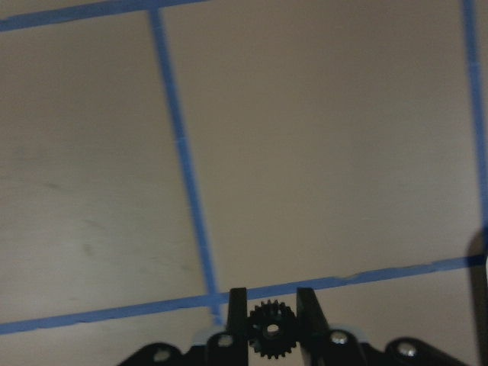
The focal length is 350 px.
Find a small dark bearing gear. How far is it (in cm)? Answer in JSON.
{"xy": [273, 316], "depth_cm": 13.0}
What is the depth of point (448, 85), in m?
0.28
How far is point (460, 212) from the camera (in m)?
0.30
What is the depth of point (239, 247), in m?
0.30
